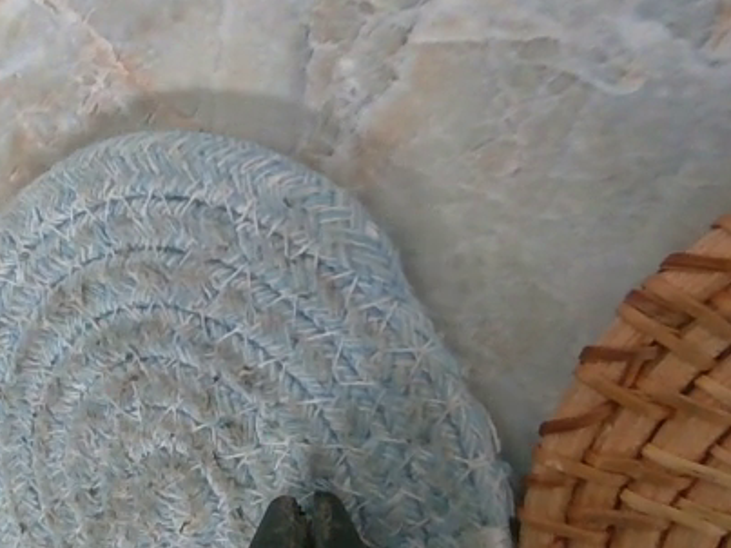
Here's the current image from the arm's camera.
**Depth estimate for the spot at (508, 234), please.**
0.086 meters

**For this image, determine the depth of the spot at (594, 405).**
0.080 meters

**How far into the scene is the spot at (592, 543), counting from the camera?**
0.082 meters

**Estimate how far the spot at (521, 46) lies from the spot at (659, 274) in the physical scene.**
0.029 meters

